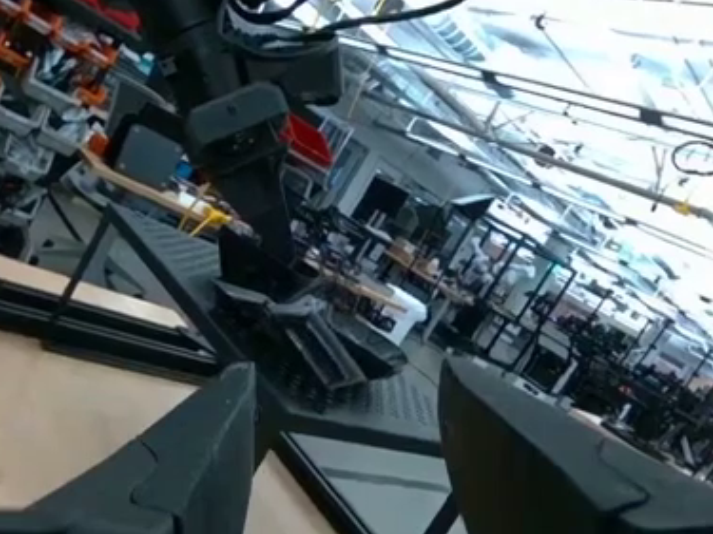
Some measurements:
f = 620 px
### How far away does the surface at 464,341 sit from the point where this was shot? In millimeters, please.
About 4870 millimeters from the camera.

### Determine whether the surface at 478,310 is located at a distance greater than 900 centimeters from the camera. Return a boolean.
false

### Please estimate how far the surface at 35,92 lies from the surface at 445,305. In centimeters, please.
Somewhere around 357.6 centimeters.

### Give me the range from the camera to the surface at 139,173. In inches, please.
Maybe 85.9 inches.

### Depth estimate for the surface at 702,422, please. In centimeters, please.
Approximately 287.0 centimeters.

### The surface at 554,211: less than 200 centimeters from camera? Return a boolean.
false

